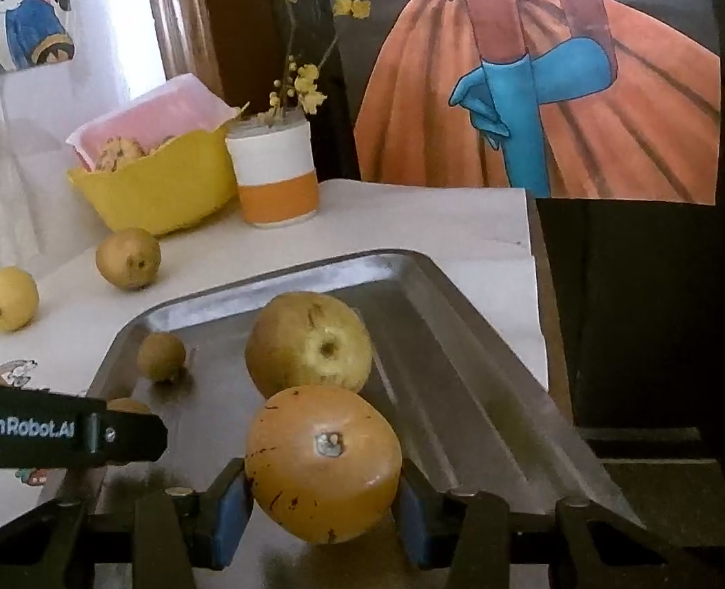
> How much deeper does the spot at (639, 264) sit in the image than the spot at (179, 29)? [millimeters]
It's 215 mm farther away.
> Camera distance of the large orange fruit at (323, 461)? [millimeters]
116 mm from the camera.
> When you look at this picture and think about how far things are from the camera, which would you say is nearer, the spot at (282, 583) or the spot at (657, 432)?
The nearer one is the spot at (282, 583).
